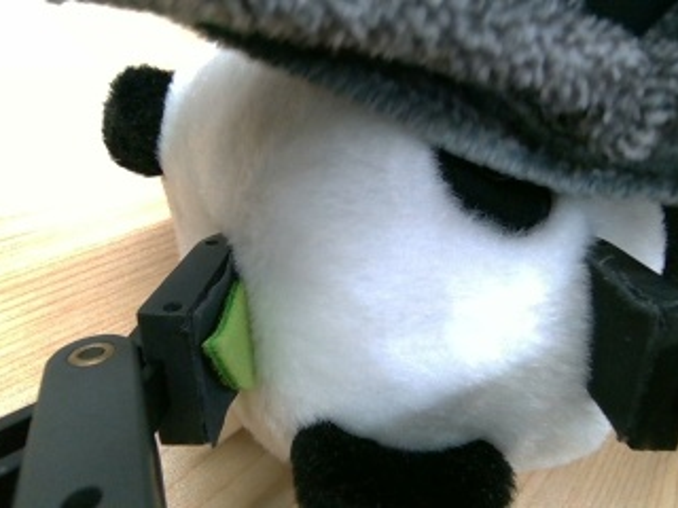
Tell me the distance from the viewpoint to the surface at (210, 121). That's 0.105 meters.
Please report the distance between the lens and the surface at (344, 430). Its depth is about 0.076 meters.
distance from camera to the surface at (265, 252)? Around 0.088 meters.
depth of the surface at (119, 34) Approximately 0.225 meters.
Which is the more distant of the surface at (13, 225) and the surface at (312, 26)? The surface at (13, 225) is further.
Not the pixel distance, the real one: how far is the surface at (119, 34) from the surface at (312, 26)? Roughly 0.210 meters.
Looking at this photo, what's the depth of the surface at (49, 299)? Estimated at 0.136 meters.
